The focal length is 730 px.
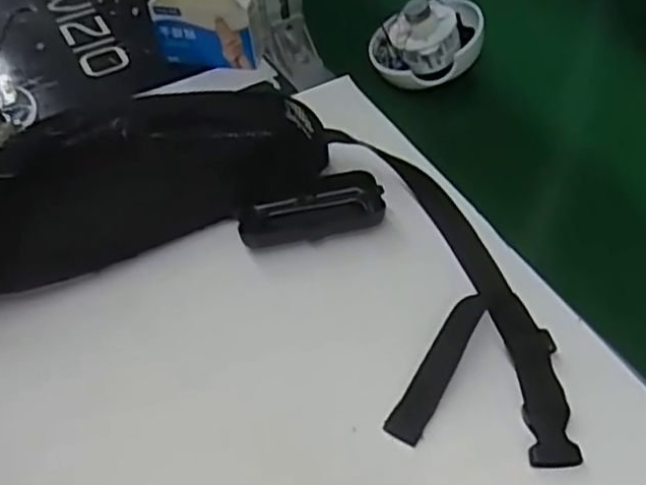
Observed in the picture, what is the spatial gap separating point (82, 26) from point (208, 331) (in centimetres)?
49.4

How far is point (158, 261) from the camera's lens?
1.879ft

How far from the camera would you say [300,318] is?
51.4 centimetres

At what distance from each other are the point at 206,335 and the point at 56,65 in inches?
16.48

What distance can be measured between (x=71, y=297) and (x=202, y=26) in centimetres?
30.9

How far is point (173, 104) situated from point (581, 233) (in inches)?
18.88

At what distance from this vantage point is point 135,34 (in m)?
0.82

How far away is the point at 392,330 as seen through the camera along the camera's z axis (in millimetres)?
492

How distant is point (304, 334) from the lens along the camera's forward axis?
1.648ft

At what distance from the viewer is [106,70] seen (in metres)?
0.78

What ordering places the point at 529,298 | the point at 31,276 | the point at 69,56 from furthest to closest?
1. the point at 69,56
2. the point at 31,276
3. the point at 529,298

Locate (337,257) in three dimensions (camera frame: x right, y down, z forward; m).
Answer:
(0.011, 0.012, 0.554)

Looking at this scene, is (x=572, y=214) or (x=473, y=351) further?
(x=572, y=214)

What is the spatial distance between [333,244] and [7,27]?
526 millimetres

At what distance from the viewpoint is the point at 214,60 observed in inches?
29.27

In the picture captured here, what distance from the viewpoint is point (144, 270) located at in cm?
56.9

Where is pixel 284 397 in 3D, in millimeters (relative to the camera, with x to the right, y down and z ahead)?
(-24, 100, 476)

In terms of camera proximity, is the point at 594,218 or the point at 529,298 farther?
the point at 594,218

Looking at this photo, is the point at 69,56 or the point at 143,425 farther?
the point at 69,56

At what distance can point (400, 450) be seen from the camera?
445 millimetres

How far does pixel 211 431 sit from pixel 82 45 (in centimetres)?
52.6

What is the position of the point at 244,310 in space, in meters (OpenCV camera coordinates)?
(-0.056, 0.049, 0.528)

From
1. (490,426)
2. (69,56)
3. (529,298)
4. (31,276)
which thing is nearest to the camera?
(490,426)
